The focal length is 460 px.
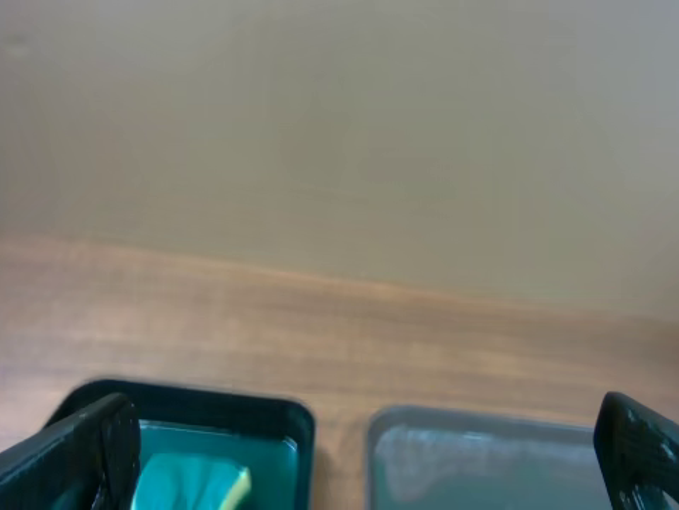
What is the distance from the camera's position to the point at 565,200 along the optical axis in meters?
0.595

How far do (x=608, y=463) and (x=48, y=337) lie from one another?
0.497 meters

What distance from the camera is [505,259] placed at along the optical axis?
0.637 m

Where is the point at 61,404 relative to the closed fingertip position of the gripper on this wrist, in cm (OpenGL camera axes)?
(-20.5, -7.4, -24.7)

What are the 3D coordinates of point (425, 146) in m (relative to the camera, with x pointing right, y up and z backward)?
(0.107, 0.134, -0.565)

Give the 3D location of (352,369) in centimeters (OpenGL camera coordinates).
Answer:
(1.5, -11.9, -48.1)

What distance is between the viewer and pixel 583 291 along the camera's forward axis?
2.169 ft

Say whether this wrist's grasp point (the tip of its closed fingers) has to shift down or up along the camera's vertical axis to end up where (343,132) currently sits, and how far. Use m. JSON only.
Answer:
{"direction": "up", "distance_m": 0.182}

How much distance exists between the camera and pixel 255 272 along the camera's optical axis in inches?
24.75

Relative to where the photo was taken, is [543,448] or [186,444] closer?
[186,444]

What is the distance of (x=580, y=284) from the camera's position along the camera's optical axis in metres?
0.655

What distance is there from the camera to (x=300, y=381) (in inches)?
17.82

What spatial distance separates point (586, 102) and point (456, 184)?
0.183 metres

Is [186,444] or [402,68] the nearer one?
[186,444]

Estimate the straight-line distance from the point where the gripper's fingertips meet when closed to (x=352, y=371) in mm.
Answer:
392

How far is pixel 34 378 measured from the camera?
1.339 feet

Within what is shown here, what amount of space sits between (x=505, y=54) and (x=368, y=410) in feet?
1.376

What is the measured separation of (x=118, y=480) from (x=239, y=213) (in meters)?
0.532

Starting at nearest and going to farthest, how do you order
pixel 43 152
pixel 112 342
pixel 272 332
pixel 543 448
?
pixel 543 448 → pixel 112 342 → pixel 272 332 → pixel 43 152

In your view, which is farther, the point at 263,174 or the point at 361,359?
the point at 263,174

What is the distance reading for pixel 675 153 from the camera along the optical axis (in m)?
0.565

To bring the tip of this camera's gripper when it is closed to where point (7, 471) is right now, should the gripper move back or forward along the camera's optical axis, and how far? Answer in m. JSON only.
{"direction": "back", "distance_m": 0.028}

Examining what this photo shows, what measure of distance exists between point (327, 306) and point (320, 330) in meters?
0.054

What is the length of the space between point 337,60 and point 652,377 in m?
0.545

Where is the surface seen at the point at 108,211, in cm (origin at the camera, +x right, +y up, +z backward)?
(-29.6, 5.6, -60.8)

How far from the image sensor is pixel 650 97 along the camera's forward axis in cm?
53.4

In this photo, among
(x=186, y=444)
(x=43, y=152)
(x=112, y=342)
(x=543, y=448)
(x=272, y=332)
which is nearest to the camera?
(x=186, y=444)
